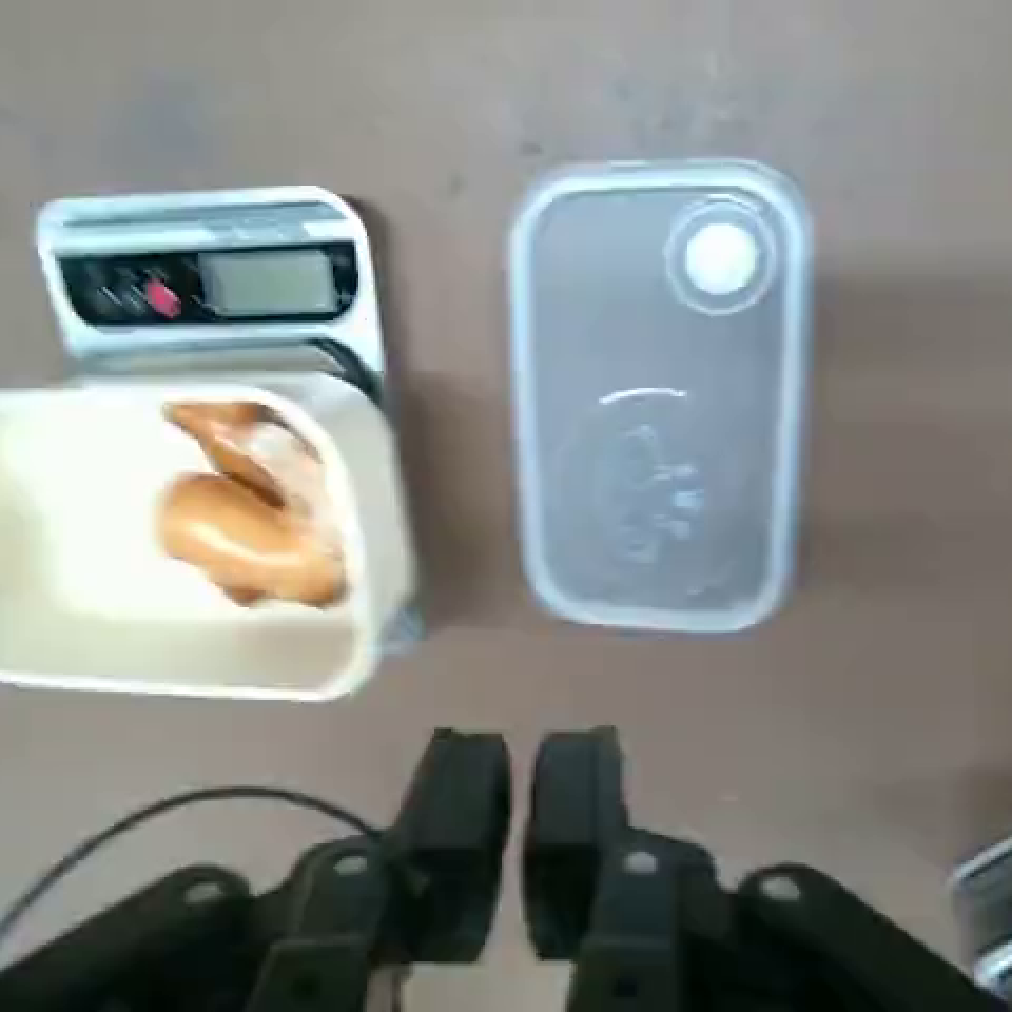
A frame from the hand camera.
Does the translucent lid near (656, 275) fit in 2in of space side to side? no
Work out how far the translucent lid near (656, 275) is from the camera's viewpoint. 31.3cm
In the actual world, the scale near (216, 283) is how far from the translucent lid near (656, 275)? 18.0cm
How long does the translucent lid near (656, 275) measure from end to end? 19.2cm
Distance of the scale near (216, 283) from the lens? 33.2cm
